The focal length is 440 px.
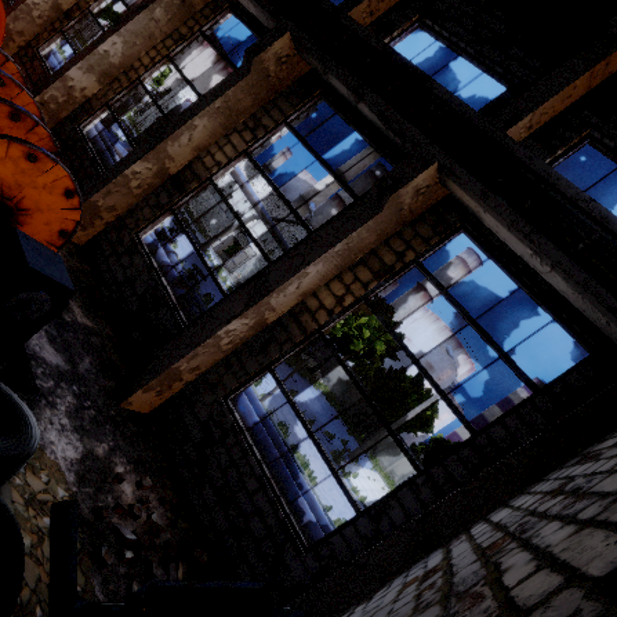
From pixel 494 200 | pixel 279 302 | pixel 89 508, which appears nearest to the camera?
pixel 89 508

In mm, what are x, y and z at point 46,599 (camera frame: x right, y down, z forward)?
(-2370, 2624, 3759)

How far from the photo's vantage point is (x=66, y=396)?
245 inches

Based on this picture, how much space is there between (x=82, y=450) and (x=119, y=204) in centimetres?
597

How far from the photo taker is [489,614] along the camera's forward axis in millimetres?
1695

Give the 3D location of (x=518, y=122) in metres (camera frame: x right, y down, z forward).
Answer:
(3.38, -3.01, 7.48)

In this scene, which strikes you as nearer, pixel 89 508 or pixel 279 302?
pixel 89 508

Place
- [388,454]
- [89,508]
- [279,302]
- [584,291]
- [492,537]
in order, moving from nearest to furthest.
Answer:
[492,537]
[89,508]
[584,291]
[279,302]
[388,454]

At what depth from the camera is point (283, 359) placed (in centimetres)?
767

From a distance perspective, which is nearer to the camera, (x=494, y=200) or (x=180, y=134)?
(x=494, y=200)

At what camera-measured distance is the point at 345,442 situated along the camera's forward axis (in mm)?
31994

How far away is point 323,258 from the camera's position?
7.32m

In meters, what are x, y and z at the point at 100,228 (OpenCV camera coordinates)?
(-4.79, -1.82, 10.03)

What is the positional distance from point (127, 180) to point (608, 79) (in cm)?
920

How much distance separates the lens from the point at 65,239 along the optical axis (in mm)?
6158

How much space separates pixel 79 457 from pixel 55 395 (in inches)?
38.0

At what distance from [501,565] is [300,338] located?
5.50 metres

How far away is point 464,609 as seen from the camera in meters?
1.99

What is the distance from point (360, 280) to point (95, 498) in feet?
17.1

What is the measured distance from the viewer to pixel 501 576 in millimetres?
2135

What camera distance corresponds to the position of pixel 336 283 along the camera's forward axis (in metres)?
7.87

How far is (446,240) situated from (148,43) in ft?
32.4
